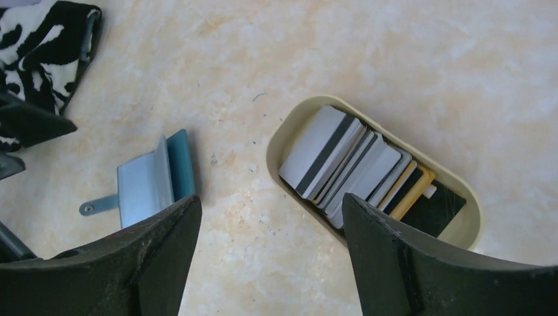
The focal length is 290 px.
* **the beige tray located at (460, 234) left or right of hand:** Right
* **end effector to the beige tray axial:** 1.9 centimeters
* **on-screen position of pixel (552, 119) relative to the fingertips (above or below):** Above
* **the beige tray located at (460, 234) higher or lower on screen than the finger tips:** Lower
